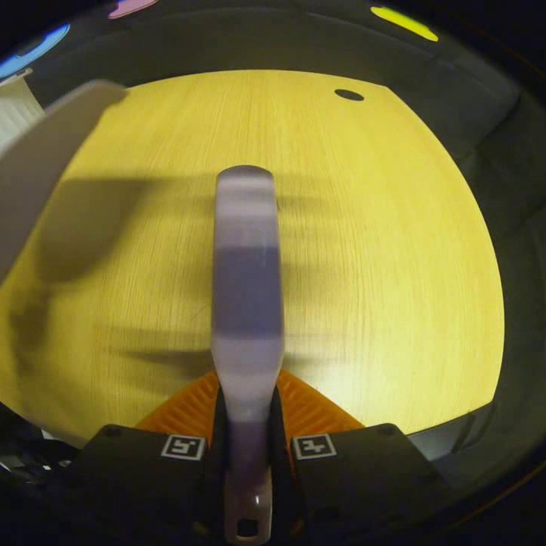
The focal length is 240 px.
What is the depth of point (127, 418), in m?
0.15
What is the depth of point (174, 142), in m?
0.23
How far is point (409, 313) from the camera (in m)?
0.17
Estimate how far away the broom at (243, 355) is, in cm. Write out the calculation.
Real size ≈ 3.1 cm
Opposite edges: (212, 355), (281, 355)
Size in pixels = 281 − 212 = 69 px
Depth = focal length × real size / size in pixels = 240 × 3.1 / 69 = 10.8 cm
